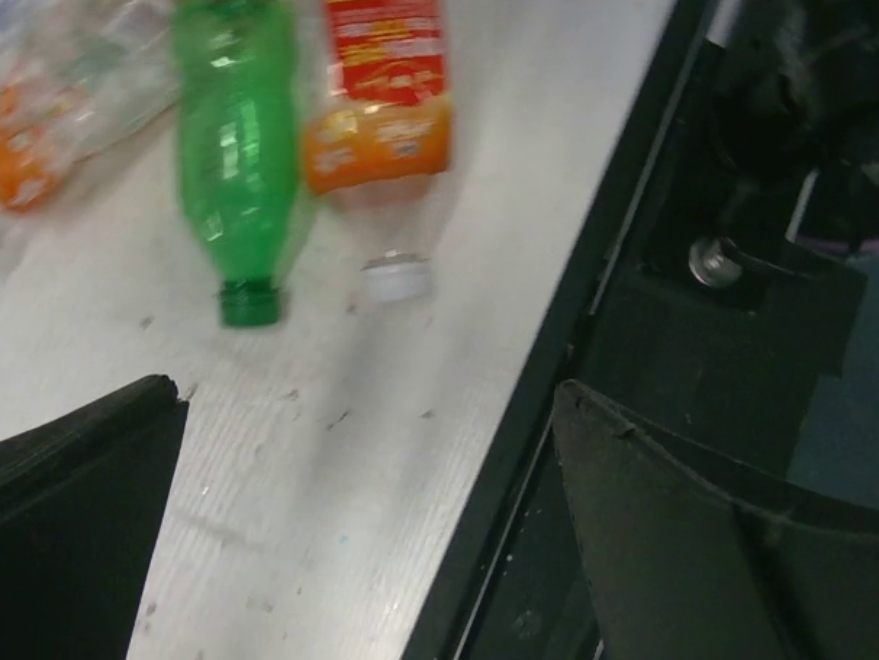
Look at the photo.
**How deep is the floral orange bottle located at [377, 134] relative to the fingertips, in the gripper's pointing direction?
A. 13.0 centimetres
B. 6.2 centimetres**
A

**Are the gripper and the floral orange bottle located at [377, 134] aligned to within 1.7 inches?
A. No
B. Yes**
B

